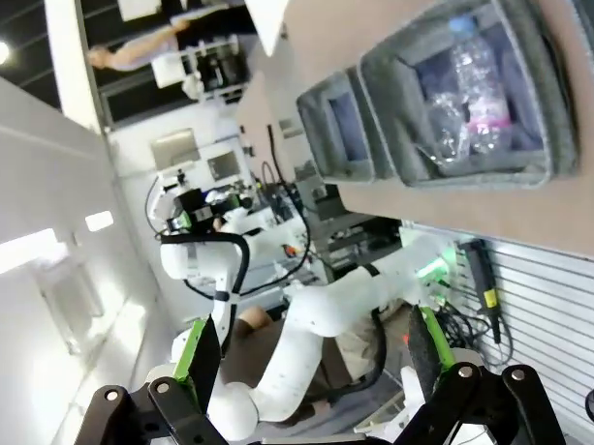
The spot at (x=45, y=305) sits 200 cm from the camera.
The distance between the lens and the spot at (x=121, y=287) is 384 cm.
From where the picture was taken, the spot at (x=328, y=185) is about 201 cm away.
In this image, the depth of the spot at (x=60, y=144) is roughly 343 cm.
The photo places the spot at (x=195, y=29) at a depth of 279 cm.
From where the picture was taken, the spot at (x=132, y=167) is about 567 cm away.
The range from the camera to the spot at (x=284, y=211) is 230 cm.
